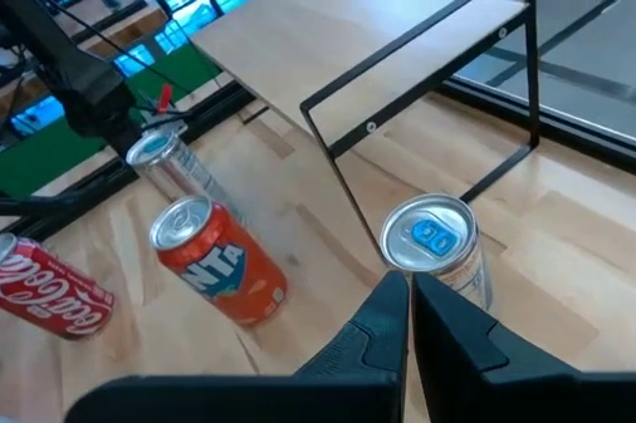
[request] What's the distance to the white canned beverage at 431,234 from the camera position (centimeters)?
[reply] 21.3
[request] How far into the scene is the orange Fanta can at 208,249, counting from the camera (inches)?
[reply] 12.1
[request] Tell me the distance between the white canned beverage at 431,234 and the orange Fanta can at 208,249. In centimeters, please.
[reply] 18.3
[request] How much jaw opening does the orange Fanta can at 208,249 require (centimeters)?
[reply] 6.2
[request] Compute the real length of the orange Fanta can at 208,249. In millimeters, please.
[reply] 128
